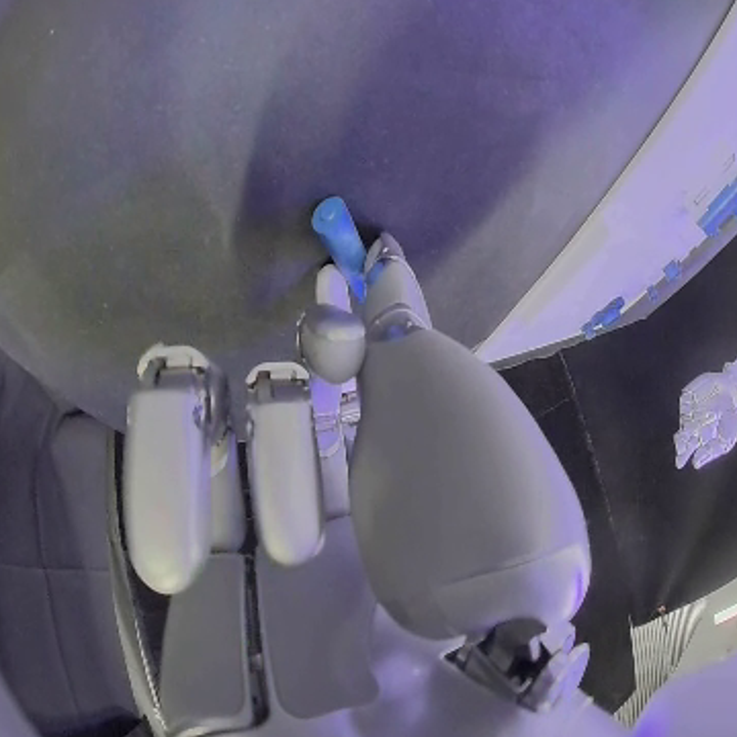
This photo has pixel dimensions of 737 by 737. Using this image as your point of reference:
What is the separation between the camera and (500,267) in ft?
0.561

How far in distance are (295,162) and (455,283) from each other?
12.3 centimetres

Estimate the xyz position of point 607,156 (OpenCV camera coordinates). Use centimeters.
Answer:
(13.3, -9.5, 9.9)

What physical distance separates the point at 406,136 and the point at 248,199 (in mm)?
60

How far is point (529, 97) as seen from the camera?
7.4 centimetres

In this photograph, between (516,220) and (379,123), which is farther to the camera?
(516,220)

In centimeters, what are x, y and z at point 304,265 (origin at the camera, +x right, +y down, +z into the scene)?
(-3.1, -3.8, 12.5)

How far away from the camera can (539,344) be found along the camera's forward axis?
35.0 cm

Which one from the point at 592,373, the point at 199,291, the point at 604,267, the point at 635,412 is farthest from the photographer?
the point at 592,373

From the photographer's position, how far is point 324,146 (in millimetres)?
81

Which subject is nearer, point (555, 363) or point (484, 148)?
point (484, 148)

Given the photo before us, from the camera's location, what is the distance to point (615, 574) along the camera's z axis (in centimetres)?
70.5

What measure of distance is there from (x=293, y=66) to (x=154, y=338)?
0.438 feet

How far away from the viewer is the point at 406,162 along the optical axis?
0.307 ft

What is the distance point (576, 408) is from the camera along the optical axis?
903 millimetres

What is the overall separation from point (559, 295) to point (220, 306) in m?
0.286

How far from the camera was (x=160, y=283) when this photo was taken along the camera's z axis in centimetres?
10.4

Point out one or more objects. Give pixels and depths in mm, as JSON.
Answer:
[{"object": "small blue peg", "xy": [336, 236], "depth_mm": 98}]
